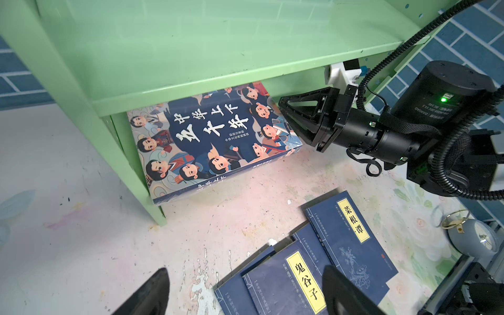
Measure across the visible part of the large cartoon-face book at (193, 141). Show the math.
True span ~ 22.6 cm
Opposite edges: (140, 158), (281, 115)
Span in the image = sqrt((281 - 140)**2 + (158 - 115)**2) = 147 px
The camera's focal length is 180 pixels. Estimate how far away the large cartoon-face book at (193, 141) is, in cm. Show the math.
Distance from the camera = focal length * true span / span in the image = 180 * 22.6 / 147 = 27.7 cm
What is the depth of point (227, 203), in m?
0.38
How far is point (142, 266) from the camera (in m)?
0.30
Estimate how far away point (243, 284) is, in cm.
31.1
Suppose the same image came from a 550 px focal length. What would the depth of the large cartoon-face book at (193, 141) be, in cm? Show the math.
Distance from the camera = focal length * true span / span in the image = 550 * 22.6 / 147 = 84.6 cm
